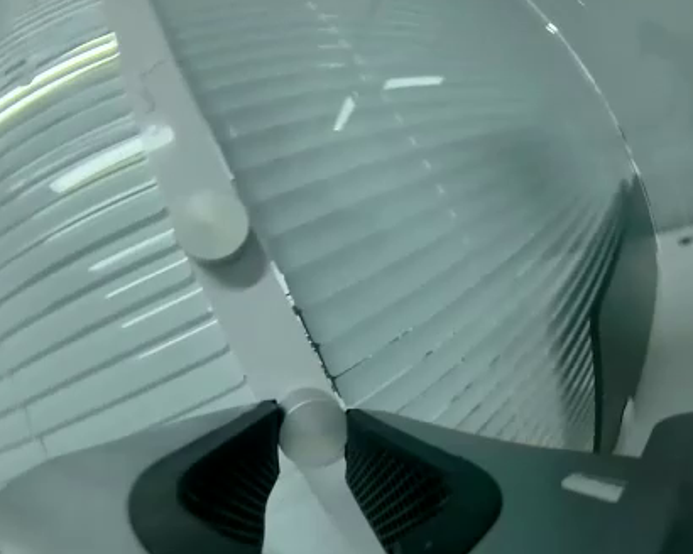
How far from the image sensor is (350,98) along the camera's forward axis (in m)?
0.16

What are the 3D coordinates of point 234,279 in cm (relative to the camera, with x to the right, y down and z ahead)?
(-4.3, 0.1, 9.2)

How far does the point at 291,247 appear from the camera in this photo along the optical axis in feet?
0.41

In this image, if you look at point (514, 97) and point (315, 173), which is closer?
point (315, 173)

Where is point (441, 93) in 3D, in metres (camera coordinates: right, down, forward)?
(0.092, -0.168, 0.205)

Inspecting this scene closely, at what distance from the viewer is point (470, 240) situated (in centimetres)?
17.8

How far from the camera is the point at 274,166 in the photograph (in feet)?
0.43

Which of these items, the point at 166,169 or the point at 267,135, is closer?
the point at 166,169

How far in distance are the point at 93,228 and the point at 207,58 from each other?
13.3 cm

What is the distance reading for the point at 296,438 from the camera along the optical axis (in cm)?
8.9

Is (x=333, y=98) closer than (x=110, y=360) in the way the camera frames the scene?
No

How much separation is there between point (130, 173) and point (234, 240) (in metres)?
0.08

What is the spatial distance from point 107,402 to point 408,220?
190 millimetres

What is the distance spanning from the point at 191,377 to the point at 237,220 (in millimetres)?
74

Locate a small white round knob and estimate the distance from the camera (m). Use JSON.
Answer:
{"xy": [313, 426], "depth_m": 0.091}

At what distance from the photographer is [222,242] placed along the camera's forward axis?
0.08 metres

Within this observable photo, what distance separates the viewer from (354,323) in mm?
133

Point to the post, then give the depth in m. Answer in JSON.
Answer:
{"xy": [176, 108], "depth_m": 0.095}

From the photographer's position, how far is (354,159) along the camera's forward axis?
5.95 inches
